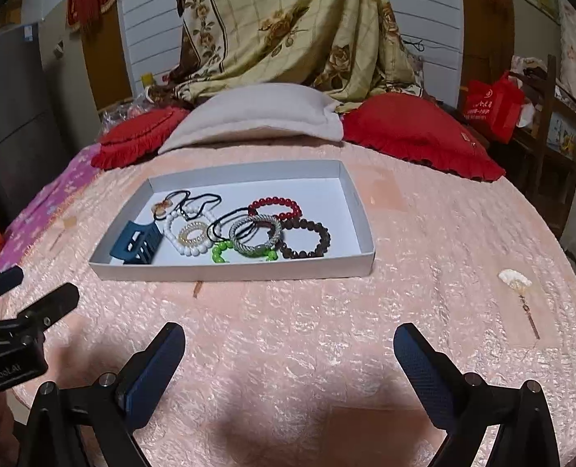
> How far from the surface at (434, 363) is the surface at (163, 145)?
Around 64.7 cm.
> Which sits closer to the camera, the surface at (322, 58) or the surface at (105, 311), in this frame?
the surface at (105, 311)
> i need the depth for the surface at (434, 363)
6.7 cm, roughly.
> What's the range from the camera to the surface at (163, 145)?
Around 54.0 cm.
> checking depth order, the surface at (163, 370) or the surface at (373, 175) nearer the camera?
That would be the surface at (163, 370).
> Estimate the distance between the camera and the surface at (77, 209).
Somewhere near 42.2 cm.
